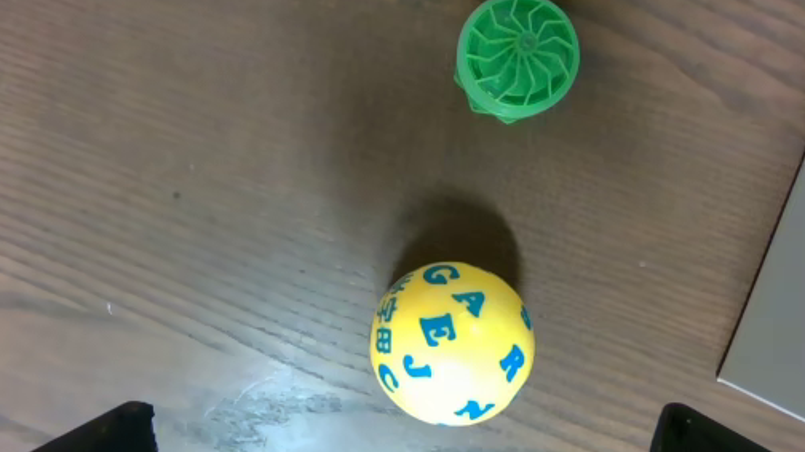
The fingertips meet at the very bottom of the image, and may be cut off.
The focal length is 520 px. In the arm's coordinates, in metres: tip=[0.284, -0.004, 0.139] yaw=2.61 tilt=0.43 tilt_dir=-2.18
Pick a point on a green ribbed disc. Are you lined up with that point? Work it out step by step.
Green ribbed disc: at (516, 56)
Spot straight below the gripper: (383, 331)
Offset right in the image ≈ 0.055 m
Offset up in the image ≈ 0.111 m
Image right, in the arm's axes = (cos(yaw), sin(yaw)) = (cos(2.61), sin(2.61)) = (-0.862, 0.507)
Image up, in the arm's axes = (-sin(yaw), cos(yaw)) = (-0.507, -0.862)
Move = offset right × image right + offset up × image up = 0.055 × (-0.862, 0.507) + 0.111 × (-0.507, -0.862) = (-0.104, -0.068) m
Target = tip + move = (0.284, -0.004) + (-0.104, -0.068) = (0.180, -0.072) m
Distance to move = √((-0.104)² + (-0.068)²) = 0.124 m
Lined up (within 0.02 m)? 0.124 ≥ 0.02, so no
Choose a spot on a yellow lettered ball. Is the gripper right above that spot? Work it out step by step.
Yellow lettered ball: at (452, 344)
Spot straight below the gripper: (383, 331)
Offset right in the image ≈ 0.023 m
Offset up in the image ≈ -0.002 m
Image right, in the arm's axes = (cos(yaw), sin(yaw)) = (cos(2.61), sin(2.61)) = (-0.862, 0.507)
Image up, in the arm's axes = (-sin(yaw), cos(yaw)) = (-0.507, -0.862)
Move = offset right × image right + offset up × image up = 0.023 × (-0.862, 0.507) + (-0.002) × (-0.507, -0.862) = (-0.019, 0.013) m
Target = tip + move = (0.284, -0.004) + (-0.019, 0.013) = (0.265, 0.009) m
Distance to move = √((-0.019)² + 0.013²) = 0.023 m
Lined up (within 0.02 m)? 0.023 ≥ 0.02, so no
